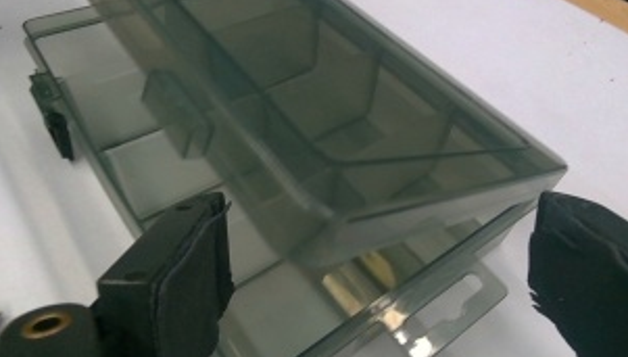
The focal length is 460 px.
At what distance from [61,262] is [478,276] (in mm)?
154

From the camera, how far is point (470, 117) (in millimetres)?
183

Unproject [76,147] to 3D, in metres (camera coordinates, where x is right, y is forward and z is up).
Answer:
(-0.110, 0.216, 0.014)

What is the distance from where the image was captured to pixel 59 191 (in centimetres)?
20.0

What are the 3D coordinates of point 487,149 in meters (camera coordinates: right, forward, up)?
(0.068, 0.174, 0.011)

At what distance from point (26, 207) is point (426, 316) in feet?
0.547

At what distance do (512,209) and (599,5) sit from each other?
1.101ft

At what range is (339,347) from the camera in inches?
4.81

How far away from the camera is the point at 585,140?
241 millimetres

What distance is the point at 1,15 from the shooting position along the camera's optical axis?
0.284 m

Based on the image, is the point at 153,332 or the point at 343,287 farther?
the point at 343,287

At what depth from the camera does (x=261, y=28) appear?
8.84 inches

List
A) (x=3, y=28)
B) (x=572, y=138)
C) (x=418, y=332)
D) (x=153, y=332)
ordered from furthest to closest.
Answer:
(x=3, y=28), (x=572, y=138), (x=418, y=332), (x=153, y=332)

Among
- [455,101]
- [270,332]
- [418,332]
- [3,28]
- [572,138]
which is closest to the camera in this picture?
[418,332]

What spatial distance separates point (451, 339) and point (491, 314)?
0.171ft

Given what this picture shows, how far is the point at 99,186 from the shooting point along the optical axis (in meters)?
0.203

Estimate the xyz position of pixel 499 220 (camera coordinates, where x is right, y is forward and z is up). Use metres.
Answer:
(0.064, 0.151, -0.014)

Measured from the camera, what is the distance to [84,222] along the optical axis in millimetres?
190

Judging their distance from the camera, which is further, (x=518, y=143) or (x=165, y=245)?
(x=518, y=143)

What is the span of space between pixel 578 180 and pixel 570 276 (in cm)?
16.8

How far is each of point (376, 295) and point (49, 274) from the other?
0.124 meters

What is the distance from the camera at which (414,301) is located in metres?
0.133
